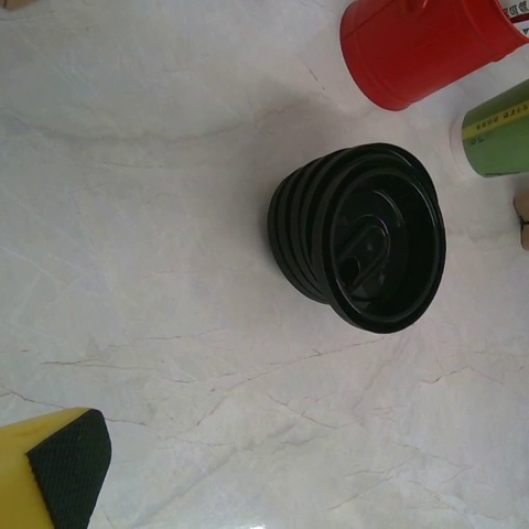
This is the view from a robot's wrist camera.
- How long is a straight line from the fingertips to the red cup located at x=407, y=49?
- 0.275 metres
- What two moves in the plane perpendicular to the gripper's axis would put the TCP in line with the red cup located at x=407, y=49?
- right 0.061 metres and up 0.077 metres
